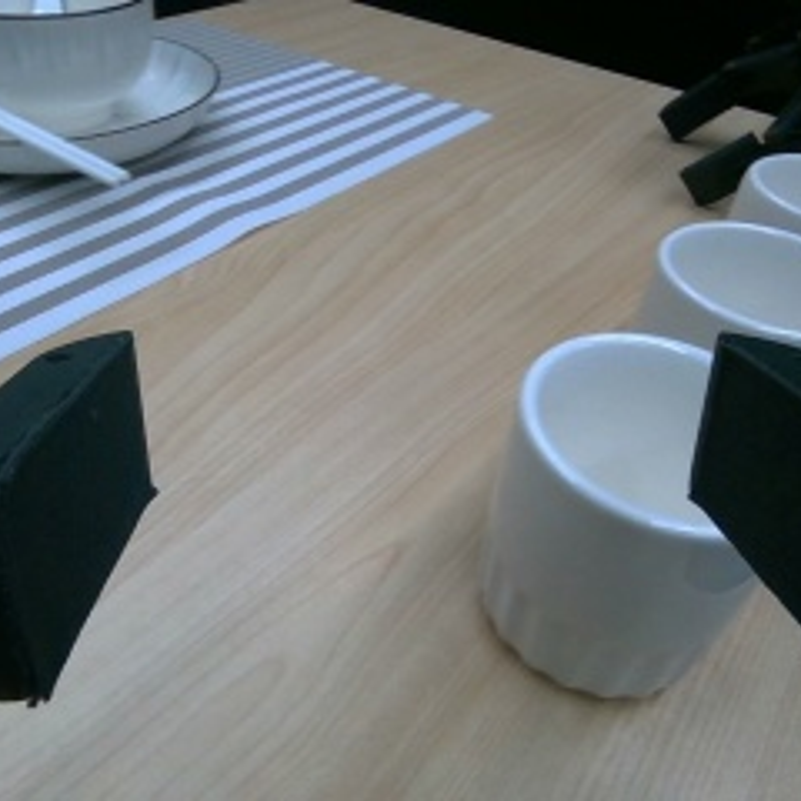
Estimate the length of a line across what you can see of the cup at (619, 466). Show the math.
Physical span ≈ 8.8 cm
Opposite edges: (619, 335), (619, 695)
Span in the image = 695 - 335 = 360 px
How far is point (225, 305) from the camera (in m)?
0.294
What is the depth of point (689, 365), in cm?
18.3
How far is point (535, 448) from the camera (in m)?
0.149
